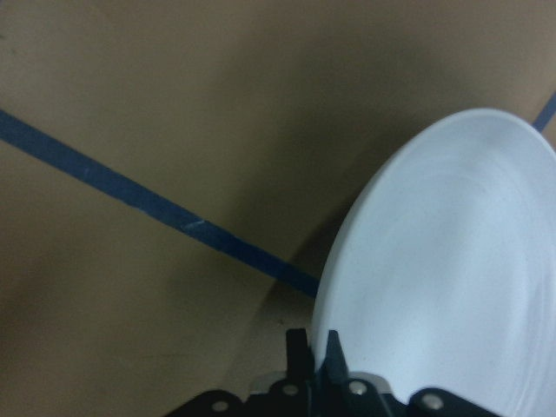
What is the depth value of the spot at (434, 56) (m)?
About 0.200 metres.
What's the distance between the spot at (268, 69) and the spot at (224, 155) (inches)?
About 1.6 inches.
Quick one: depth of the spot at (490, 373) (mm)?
About 253 millimetres.
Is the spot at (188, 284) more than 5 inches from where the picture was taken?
Yes.
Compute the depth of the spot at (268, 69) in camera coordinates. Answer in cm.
About 17.5 centimetres.
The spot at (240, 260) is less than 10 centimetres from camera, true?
No.
